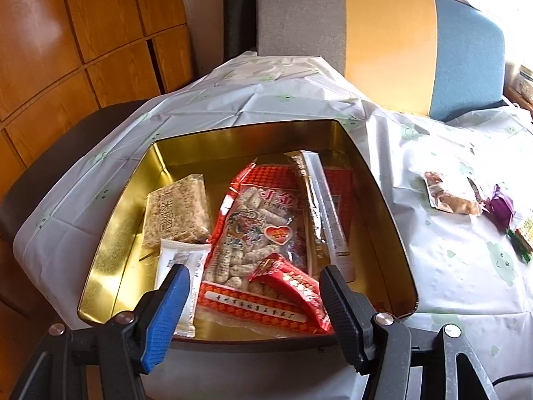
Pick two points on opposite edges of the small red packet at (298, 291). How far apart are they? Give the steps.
Real span ≈ 2.5 cm
Edge pixels: (291, 301), (310, 276)
Span in the image = sqrt((310 - 291)^2 + (301 - 276)^2) = 31 px
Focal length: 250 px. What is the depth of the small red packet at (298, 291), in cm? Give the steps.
Depth = focal length * real span / span in the image = 250 * 2.5 / 31 = 20.2 cm
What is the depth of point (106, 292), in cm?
21.0
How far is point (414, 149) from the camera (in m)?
0.340
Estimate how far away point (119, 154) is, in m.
0.439
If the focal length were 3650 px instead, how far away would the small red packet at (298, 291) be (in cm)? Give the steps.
Depth = focal length * real span / span in the image = 3650 * 2.5 / 31 = 294.4 cm
